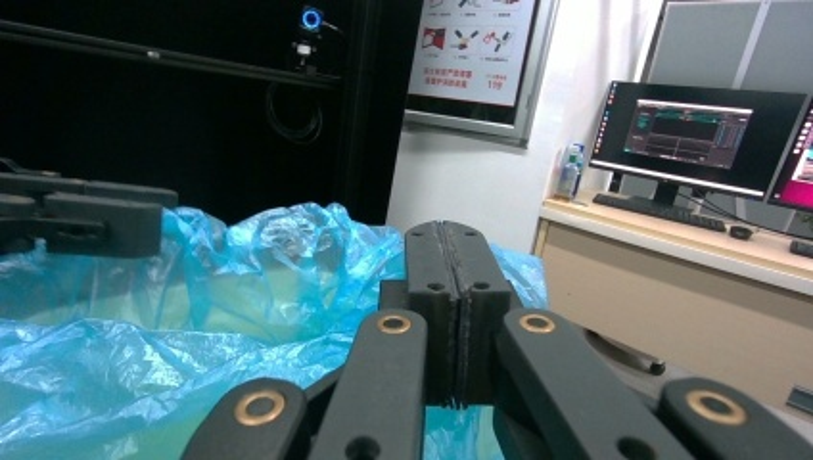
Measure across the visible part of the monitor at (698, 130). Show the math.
Physical size ≈ 35.6 cm
Opposite edges: (695, 188), (701, 89)
Size in the image = √((701 − 695)² + (188 − 89)²) = 99 px
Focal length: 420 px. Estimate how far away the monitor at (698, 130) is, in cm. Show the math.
Depth = focal length × physical size / size in the image = 420 × 35.6 / 99 = 151.0 cm
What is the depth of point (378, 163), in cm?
163.3
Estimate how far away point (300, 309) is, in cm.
22.2
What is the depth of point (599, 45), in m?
1.49
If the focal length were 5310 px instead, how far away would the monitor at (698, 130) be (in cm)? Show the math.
Depth = focal length × physical size / size in the image = 5310 × 35.6 / 99 = 1909.5 cm
